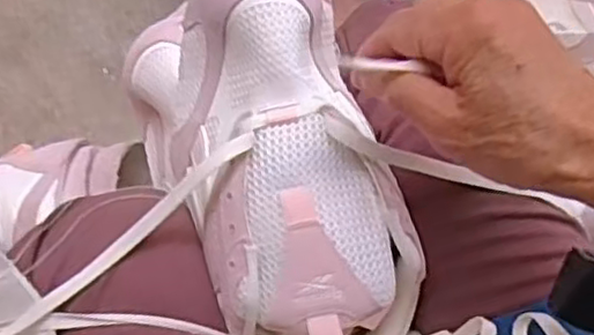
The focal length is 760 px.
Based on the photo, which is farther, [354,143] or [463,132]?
[354,143]

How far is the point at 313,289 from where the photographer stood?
1.203 ft

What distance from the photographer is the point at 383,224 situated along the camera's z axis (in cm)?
38.1

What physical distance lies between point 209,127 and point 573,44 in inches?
16.54

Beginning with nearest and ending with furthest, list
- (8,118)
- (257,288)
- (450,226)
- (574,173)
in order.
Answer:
1. (574,173)
2. (257,288)
3. (450,226)
4. (8,118)

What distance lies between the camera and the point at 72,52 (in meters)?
0.846

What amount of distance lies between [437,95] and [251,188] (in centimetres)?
11.0

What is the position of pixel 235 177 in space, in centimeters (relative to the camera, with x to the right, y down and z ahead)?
(-3.1, 0.5, 38.2)

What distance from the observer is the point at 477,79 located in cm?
29.8

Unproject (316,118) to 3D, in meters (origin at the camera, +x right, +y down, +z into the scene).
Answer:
(0.010, -0.025, 0.385)

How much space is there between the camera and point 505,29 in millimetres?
299

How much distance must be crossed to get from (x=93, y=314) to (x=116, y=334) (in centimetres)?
1.6

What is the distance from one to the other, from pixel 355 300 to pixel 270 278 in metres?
0.044

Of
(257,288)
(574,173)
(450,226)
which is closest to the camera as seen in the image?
(574,173)

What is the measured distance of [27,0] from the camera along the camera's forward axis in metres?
0.855

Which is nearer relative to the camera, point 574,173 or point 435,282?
point 574,173

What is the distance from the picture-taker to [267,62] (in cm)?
38.8

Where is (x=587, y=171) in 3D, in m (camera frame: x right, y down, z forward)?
(0.108, 0.002, 0.283)

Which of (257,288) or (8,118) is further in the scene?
(8,118)

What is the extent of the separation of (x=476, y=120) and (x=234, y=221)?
0.136 meters

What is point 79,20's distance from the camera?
2.802ft

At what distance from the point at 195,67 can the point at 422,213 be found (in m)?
0.149

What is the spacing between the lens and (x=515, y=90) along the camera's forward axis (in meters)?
0.292
